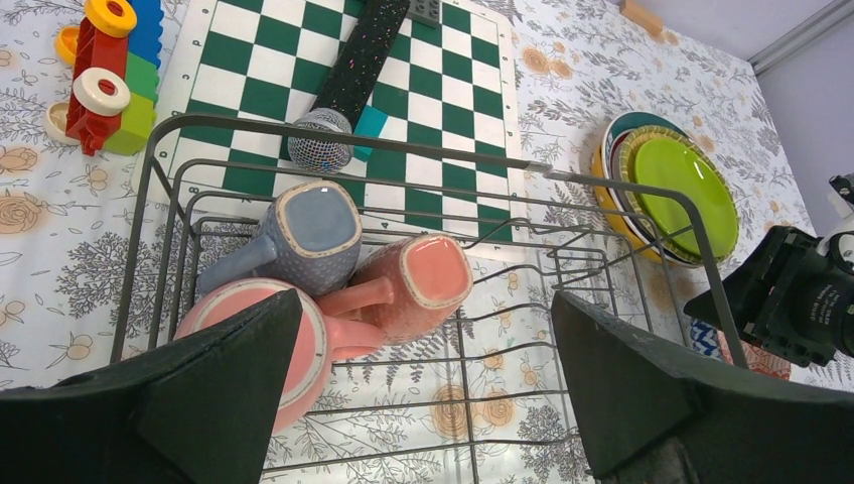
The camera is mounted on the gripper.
Shifting the gripper to the camera's right: is that moving closer to the grey cup?
No
If someone slid the grey cup farther out on the gripper's same side, would it move left or right as seen by the camera?
Left
